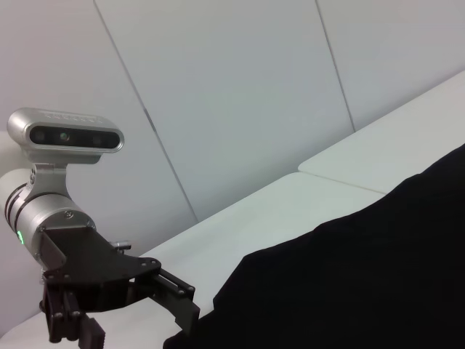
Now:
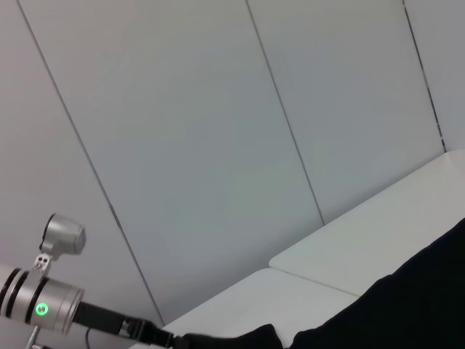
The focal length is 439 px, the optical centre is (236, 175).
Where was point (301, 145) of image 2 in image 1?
[334, 48]
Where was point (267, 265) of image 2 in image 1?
[297, 169]
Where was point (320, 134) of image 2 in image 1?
[354, 36]
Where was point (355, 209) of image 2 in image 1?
[387, 116]
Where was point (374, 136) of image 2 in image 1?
[412, 38]
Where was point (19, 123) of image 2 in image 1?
[52, 27]
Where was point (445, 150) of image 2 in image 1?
out of view
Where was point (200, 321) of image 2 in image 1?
[232, 218]
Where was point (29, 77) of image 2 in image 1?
out of view
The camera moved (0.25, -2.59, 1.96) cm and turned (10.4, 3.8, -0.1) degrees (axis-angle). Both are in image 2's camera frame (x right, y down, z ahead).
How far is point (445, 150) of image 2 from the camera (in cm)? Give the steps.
In image 1: out of view, so can't triangulate
Depth by eye ≈ 109.3 cm
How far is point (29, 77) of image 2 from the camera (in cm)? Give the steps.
In image 1: out of view, so can't triangulate
Depth by eye ≈ 71.1 cm
